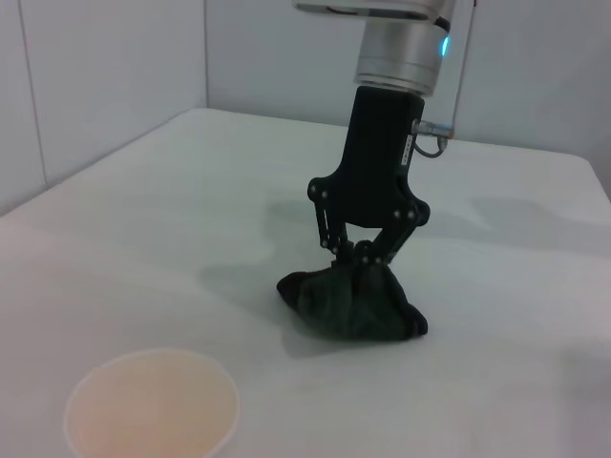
viewer distance to the surface at column 263, row 27 - 893 millimetres
proximity winner the rag at column 348, row 309 vs the surface at column 578, row 186 - the rag at column 348, row 309
the surface at column 157, row 344 camera range - 410 millimetres
depth reading for the surface at column 301, row 183 - 690 millimetres
straight-line distance the surface at column 542, row 252 to the rag at column 348, row 309 - 258 millimetres
camera range to the surface at column 202, row 386 - 271 millimetres
the surface at column 542, row 252 distance from lens - 574 millimetres
depth to the surface at column 18, row 162 - 579 millimetres
